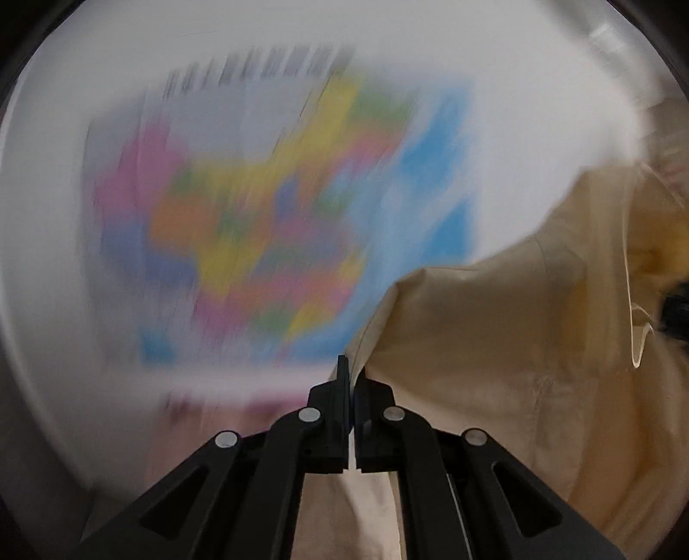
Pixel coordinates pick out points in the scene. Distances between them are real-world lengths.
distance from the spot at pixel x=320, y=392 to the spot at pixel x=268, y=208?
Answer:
About 41.0 cm.
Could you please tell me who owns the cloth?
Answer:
Sorry, the photo can't tell me that.
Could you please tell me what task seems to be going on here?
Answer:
The gripper seems to be handling a piece of beige fabric, perhaps to lift or fold it.
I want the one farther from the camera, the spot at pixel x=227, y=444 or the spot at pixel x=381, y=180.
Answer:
The farther one is the spot at pixel x=381, y=180.
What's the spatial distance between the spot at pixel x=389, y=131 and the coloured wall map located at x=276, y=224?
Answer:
27.2 cm or so.
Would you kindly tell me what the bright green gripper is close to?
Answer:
The gripper is actually black rather than bright green, and it is close to some beige fabric.
